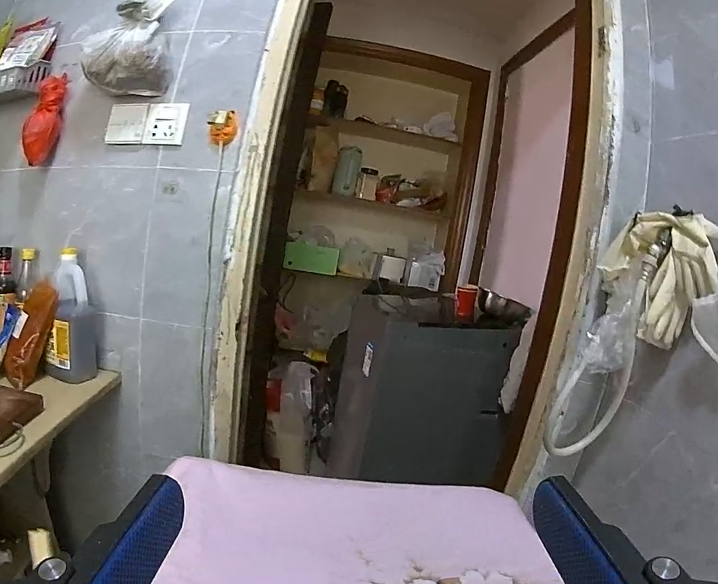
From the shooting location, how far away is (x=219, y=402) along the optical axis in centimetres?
80.7

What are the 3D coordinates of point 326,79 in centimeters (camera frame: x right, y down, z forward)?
(-16.6, -111.2, 199.8)

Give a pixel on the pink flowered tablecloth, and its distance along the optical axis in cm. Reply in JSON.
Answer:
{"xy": [310, 539], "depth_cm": 41.6}

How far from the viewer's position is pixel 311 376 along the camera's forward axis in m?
1.774

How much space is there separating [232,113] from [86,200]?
1.117ft

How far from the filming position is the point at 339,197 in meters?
2.043

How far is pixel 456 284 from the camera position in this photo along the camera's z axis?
6.577 feet

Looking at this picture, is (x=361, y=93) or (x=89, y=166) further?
(x=361, y=93)

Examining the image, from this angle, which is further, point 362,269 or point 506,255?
point 362,269

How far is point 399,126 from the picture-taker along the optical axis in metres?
2.003

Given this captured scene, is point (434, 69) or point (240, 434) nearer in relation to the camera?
point (240, 434)

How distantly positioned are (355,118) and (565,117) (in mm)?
1082

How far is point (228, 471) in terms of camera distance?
19.60 inches

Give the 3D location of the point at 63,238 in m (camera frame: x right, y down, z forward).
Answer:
(-0.608, -0.137, 0.718)

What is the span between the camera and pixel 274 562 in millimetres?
366

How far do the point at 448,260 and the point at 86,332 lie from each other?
1.649 meters

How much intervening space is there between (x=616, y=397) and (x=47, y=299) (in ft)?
3.732

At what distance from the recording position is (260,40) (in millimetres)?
713
